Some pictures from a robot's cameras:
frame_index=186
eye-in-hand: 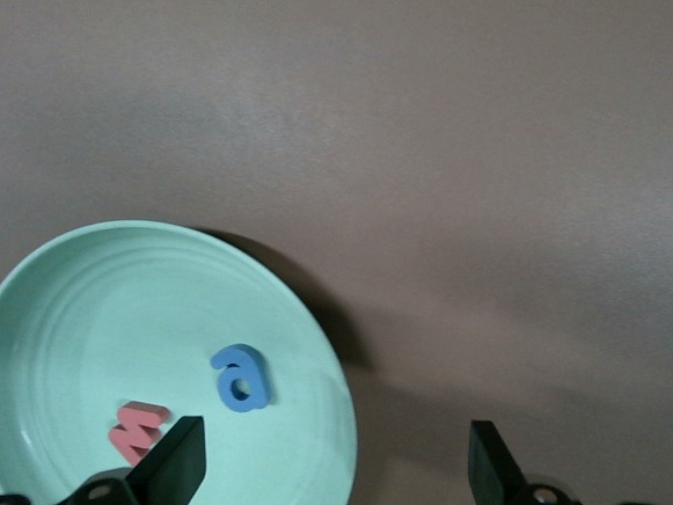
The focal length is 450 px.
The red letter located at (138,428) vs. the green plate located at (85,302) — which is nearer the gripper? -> The red letter.
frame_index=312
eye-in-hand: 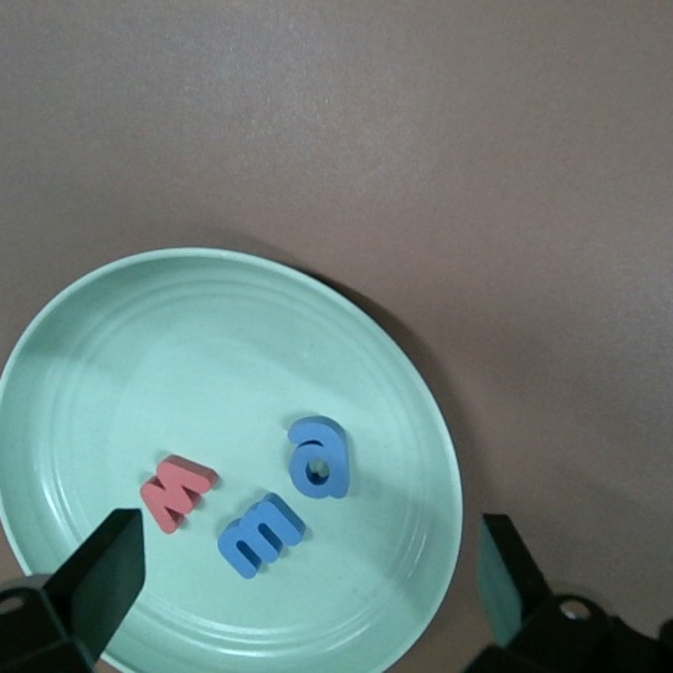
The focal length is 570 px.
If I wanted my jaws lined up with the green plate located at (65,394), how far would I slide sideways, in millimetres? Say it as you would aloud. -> Left one hundred sixteen millimetres.
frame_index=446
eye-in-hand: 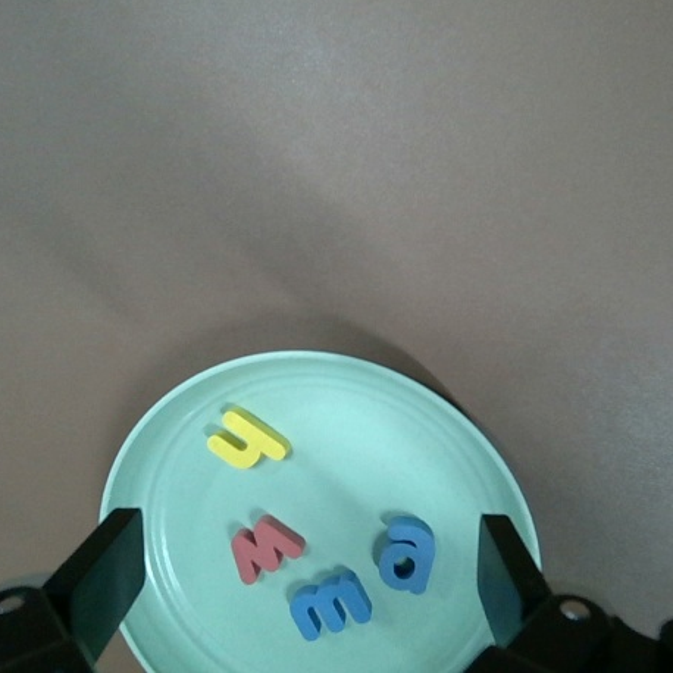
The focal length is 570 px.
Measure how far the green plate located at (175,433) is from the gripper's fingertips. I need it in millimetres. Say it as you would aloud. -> One hundred twenty-eight millimetres.
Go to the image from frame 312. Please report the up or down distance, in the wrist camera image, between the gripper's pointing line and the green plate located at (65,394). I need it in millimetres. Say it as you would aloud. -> Up twenty-four millimetres.
